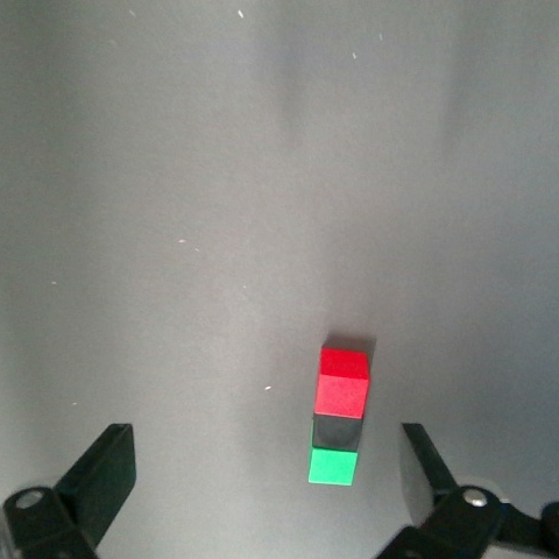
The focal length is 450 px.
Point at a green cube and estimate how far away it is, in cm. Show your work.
Location: (332, 466)
Edge pixels: (310, 464), (354, 470)
Size in pixels = √((354 - 310)² + (470 - 464)²) = 44 px
Real size ≈ 3.4 cm
Depth = focal length · real size / size in pixels = 450 · 3.4 / 44 = 34.8 cm
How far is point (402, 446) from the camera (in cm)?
14.2
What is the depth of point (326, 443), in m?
0.34
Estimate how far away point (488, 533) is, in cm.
9.2
